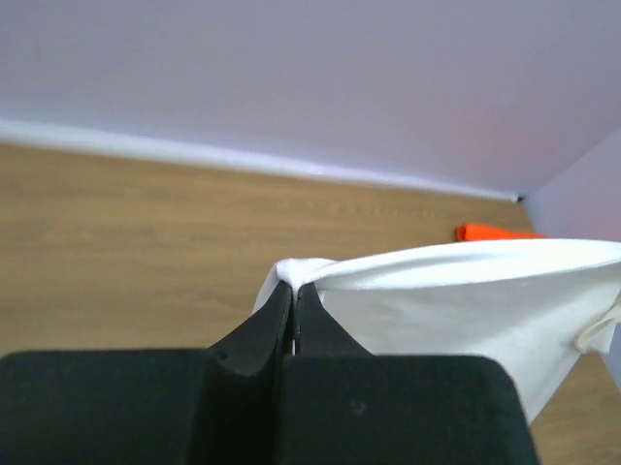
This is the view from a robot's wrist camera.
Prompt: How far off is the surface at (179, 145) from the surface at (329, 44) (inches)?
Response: About 11.3 in apart.

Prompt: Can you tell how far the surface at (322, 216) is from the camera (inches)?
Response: It's 25.6 in away.

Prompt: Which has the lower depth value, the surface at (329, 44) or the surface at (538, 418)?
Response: The surface at (329, 44), by the look of it.

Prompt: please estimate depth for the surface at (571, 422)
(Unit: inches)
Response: Depth: 24.0 in.

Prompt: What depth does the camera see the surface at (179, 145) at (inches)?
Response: Around 24.2 in.

